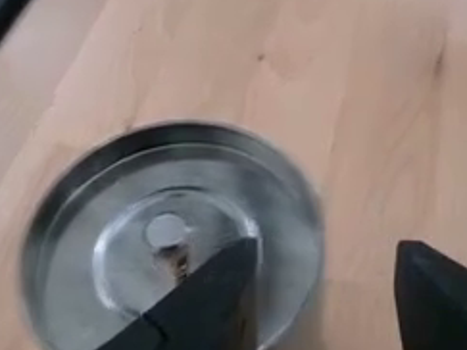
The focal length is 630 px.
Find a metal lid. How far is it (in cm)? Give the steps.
Pixel: (187, 185)
Opposite edges: (24, 251), (322, 231)
Apparent size = √((322 − 24)² + (251 − 231)²) = 299 px
Real size ≈ 7.4 cm
Distance from the camera = focal length × real size ÷ apparent size = 630 × 7.4 ÷ 299 = 15.6 cm
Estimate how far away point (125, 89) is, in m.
0.307
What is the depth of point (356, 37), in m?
0.321
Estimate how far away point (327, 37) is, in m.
0.322
